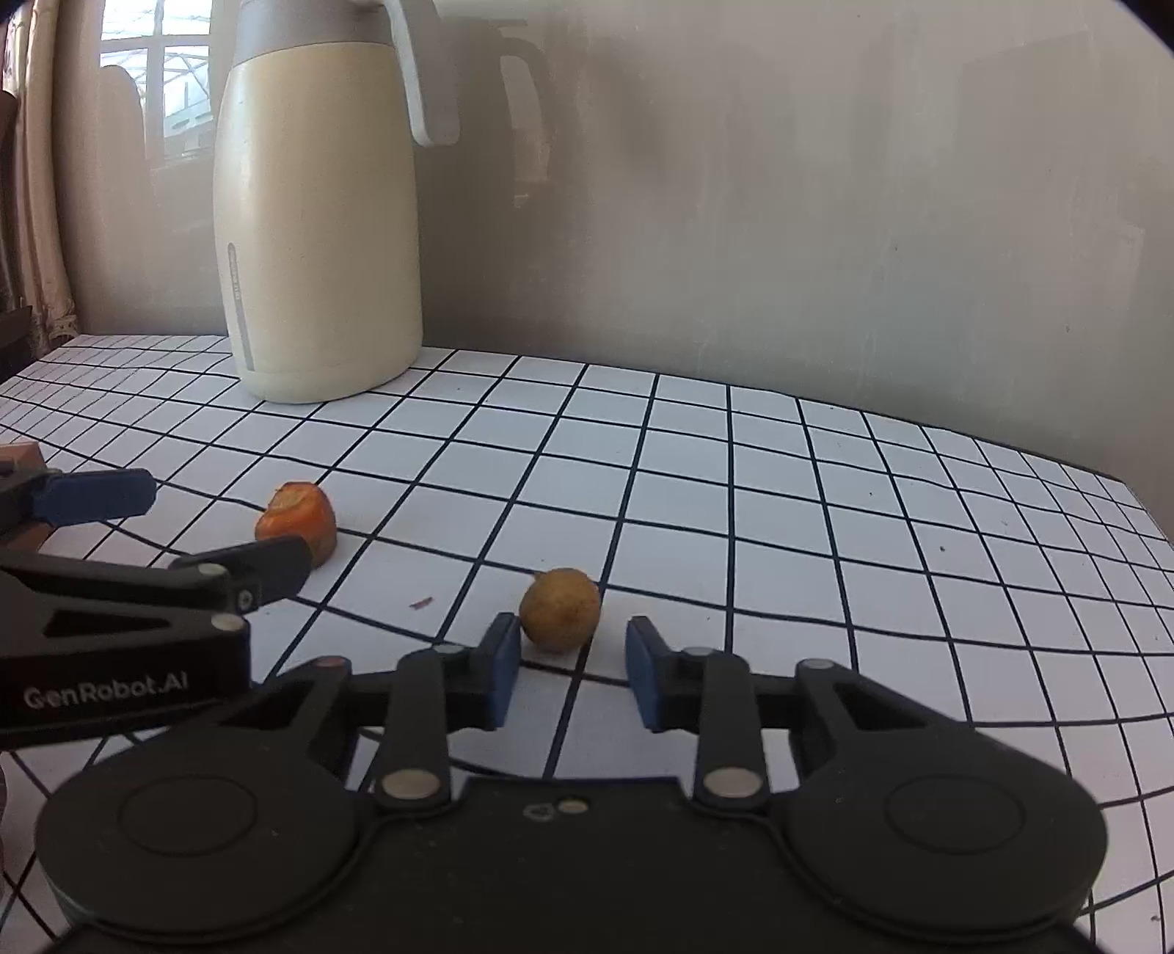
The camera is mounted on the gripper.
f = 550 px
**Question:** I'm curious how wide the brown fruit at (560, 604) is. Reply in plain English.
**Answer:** Something like 2.4cm.

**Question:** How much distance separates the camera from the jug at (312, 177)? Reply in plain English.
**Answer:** Somewhere near 23.5cm.

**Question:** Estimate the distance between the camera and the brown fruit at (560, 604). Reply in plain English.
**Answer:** 15.5cm or so.

